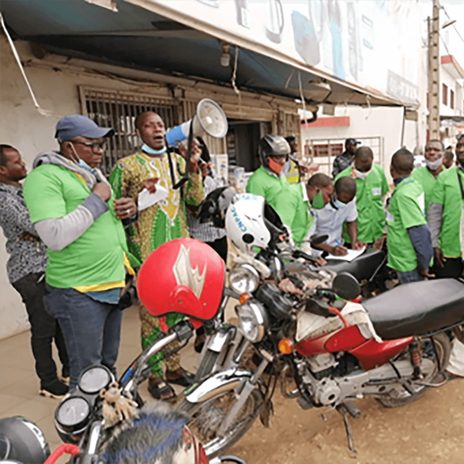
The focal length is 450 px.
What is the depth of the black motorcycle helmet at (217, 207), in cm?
257.4
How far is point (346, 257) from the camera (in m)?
3.744
